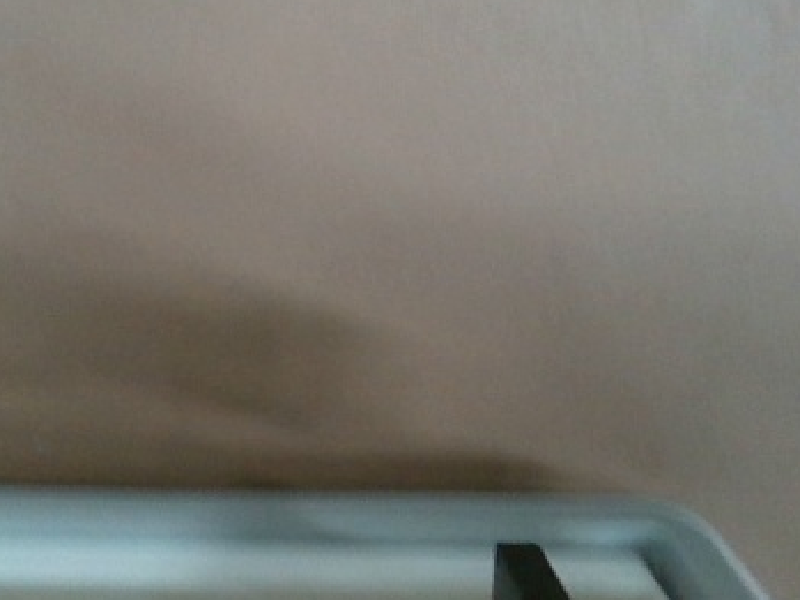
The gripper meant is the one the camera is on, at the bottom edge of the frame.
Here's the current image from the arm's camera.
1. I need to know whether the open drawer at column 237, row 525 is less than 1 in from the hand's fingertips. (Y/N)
N.
